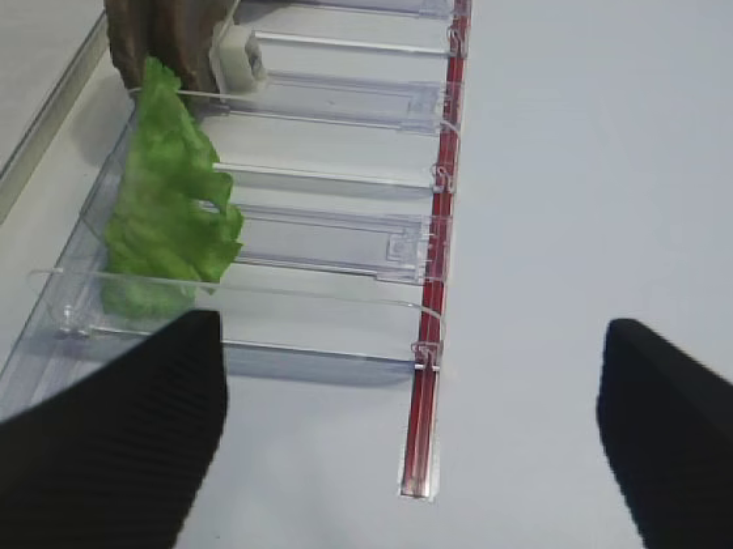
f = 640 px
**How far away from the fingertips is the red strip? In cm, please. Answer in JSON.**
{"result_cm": 17.6}

